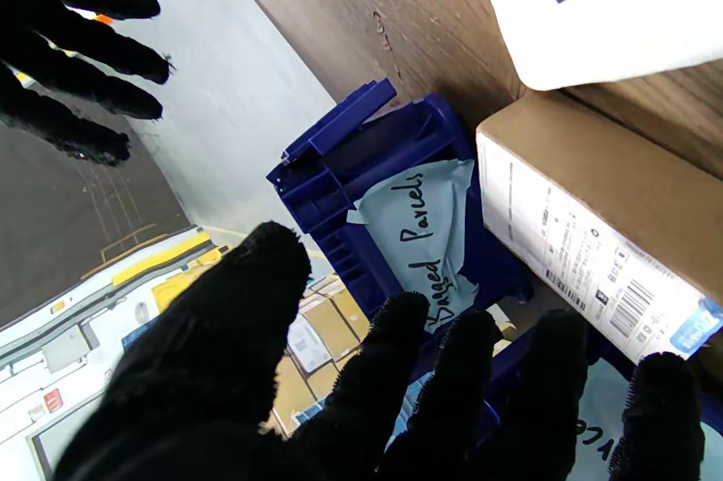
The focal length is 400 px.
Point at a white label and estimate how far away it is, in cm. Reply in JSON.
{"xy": [636, 300], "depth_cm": 16.1}
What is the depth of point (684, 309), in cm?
14.1
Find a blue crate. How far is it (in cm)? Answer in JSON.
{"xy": [355, 150], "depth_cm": 29.6}
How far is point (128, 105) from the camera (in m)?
0.241
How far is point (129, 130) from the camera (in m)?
0.738
